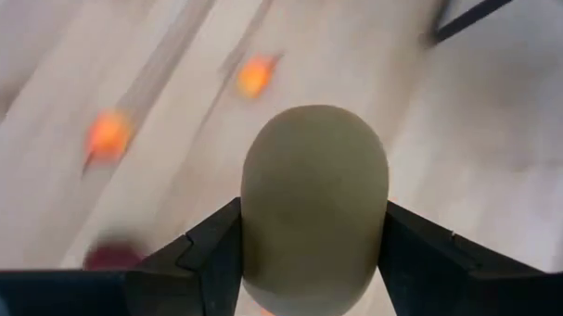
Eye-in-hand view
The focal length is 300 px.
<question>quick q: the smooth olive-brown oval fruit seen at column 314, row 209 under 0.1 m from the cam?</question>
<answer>yep</answer>
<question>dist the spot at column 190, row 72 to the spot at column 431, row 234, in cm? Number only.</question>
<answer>25.6</answer>
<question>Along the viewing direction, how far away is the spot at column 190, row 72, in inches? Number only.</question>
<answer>10.9</answer>
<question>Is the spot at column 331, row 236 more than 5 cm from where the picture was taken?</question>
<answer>yep</answer>
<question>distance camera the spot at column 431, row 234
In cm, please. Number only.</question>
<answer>7.4</answer>
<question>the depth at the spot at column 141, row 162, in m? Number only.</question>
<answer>0.261</answer>
